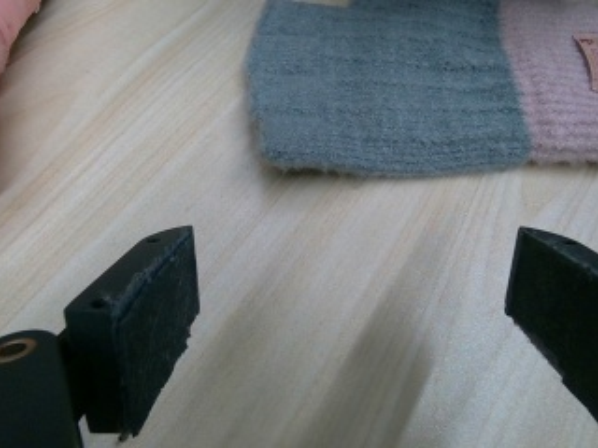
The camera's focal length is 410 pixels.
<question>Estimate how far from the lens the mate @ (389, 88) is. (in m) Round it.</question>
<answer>0.15m</answer>
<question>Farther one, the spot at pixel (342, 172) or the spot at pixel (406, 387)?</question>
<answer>the spot at pixel (342, 172)</answer>
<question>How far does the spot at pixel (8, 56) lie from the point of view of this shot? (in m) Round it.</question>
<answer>0.15m</answer>
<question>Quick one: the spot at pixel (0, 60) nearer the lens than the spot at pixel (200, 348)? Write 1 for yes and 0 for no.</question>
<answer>0</answer>
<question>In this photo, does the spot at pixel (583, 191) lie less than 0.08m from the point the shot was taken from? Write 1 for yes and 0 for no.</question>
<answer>0</answer>
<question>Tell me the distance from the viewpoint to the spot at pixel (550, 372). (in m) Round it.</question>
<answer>0.12m</answer>
